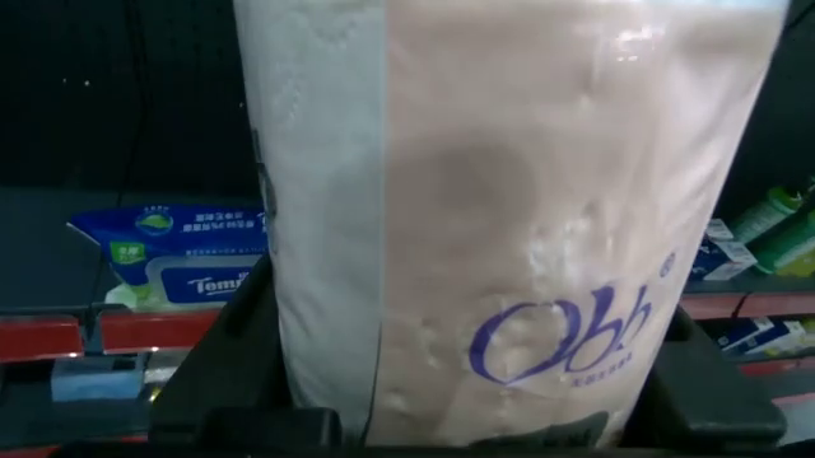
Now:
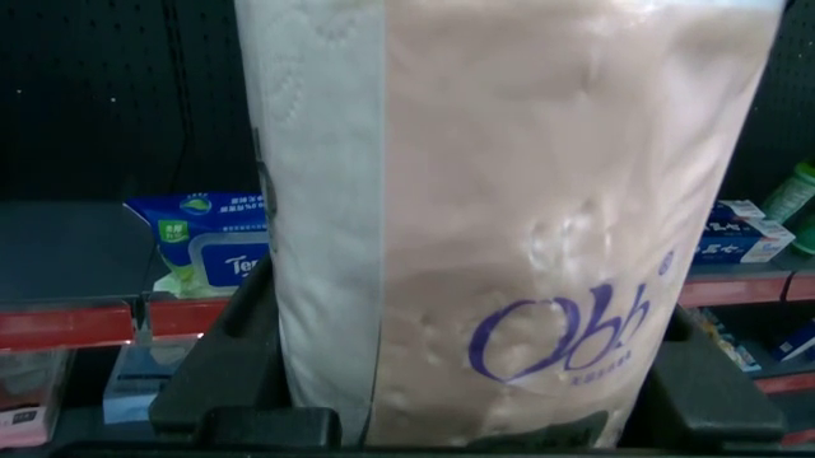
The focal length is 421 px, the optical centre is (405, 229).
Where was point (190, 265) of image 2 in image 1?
[147, 284]
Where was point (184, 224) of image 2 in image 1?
[140, 247]
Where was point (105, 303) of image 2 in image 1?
[48, 315]
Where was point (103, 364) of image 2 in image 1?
hidden
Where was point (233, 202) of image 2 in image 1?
[198, 220]
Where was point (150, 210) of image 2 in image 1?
[100, 230]
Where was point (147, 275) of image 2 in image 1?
[96, 287]
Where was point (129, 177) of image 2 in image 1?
[76, 157]
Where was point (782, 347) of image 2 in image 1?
[720, 342]
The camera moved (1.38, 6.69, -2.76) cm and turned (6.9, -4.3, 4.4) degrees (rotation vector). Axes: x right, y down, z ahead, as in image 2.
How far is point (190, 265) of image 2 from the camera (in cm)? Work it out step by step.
Match in image 1: (147, 284)
Lens distortion: small
With the camera's turn undone = (147, 284) rotated by (-6.9, 4.3, -4.4) degrees = (189, 352)
Disparity in y = 352 − 265 = 87 px
Pixels from centre = 352 − 229 = 123 px
Depth = (focal length × move down − pixels from centre × move ahead) ÷ disparity = (421 × 6.69 − 123 × (-2.76)) ÷ 87 = (2816.49 − (-339.48)) ÷ 87 = 3155.97 ÷ 87 = 36.3 cm
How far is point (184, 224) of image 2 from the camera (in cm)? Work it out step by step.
Match in image 1: (140, 247)
Lens distortion: small
With the camera's turn undone = (140, 247) rotated by (-6.9, 4.3, -4.4) degrees = (183, 315)
Disparity in y = 315 − 224 = 91 px
Pixels from centre = 315 − 229 = 86 px
Depth = (focal length × move down − pixels from centre × move ahead) ÷ disparity = (421 × 6.69 − 86 × (-2.76)) ÷ 91 = (2816.49 − (-237.36)) ÷ 91 = 3053.85 ÷ 91 = 33.6 cm
